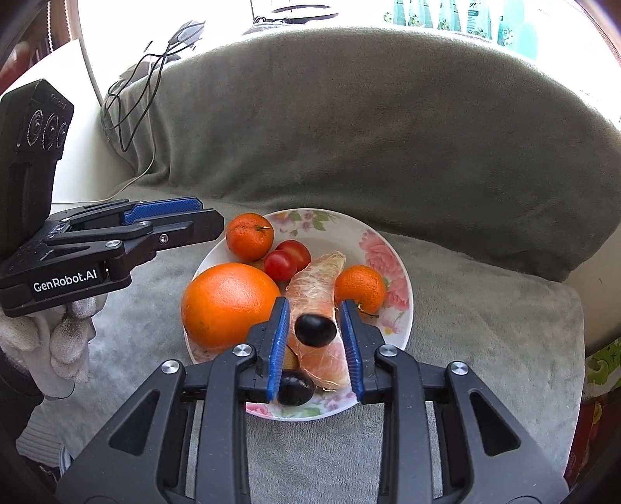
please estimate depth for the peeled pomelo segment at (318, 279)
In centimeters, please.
About 17.5 centimeters from the camera.
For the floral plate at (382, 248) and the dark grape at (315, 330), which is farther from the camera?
My answer is the floral plate.
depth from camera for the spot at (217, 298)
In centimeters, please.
Roughly 13.0 centimeters.
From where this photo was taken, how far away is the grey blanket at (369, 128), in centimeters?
Maybe 17.8 centimeters.
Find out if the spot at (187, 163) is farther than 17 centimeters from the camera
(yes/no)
yes
